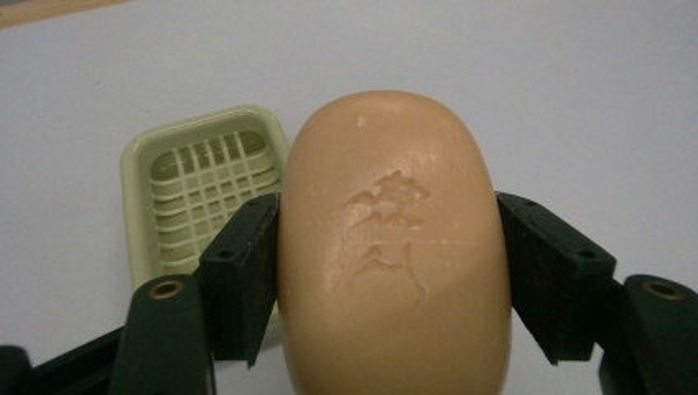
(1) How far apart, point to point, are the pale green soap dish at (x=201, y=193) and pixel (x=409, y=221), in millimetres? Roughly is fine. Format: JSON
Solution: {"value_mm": 152}
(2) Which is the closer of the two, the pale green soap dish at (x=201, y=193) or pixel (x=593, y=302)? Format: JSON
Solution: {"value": "pixel (x=593, y=302)"}
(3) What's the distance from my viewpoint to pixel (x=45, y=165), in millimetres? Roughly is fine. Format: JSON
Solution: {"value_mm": 218}
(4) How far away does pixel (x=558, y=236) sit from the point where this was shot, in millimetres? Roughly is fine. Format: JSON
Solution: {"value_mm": 74}
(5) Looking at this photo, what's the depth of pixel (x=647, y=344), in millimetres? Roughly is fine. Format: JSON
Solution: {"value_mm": 53}
